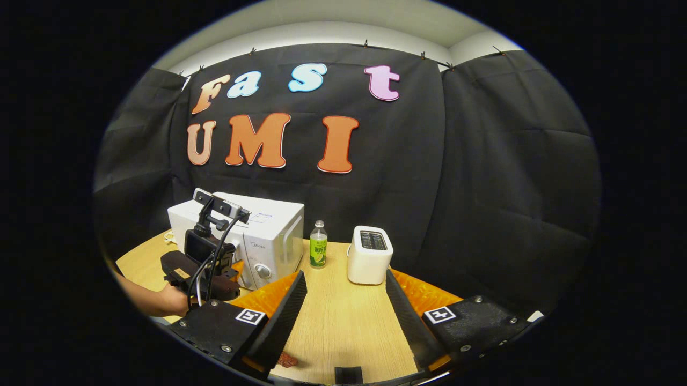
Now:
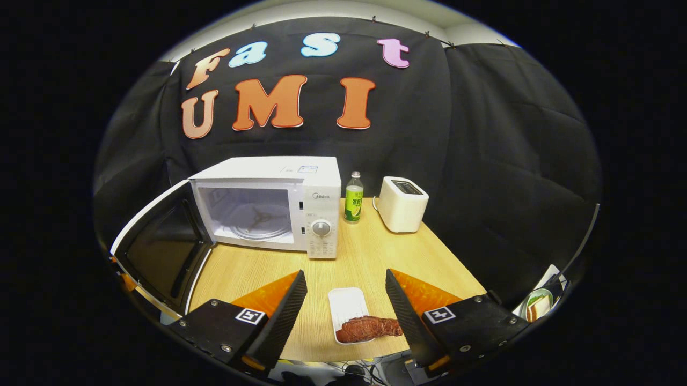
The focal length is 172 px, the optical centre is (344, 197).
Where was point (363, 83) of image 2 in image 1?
[345, 122]
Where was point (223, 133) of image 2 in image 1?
[218, 164]
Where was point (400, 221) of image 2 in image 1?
[360, 273]
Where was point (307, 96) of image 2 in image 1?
[291, 136]
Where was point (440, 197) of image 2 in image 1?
[427, 244]
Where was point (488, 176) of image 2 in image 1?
[480, 221]
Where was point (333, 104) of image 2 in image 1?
[315, 145]
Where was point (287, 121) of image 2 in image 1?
[271, 161]
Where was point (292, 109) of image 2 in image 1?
[275, 150]
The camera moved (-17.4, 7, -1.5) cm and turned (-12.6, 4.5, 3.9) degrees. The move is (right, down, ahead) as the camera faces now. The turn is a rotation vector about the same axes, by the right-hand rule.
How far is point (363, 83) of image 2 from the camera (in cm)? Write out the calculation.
Match in image 1: (345, 122)
Lens distortion: too large to triangulate
Depth by eye ≈ 68.5 cm
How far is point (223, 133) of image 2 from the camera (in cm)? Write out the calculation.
Match in image 1: (218, 164)
Lens distortion: too large to triangulate
Depth by eye ≈ 69.8 cm
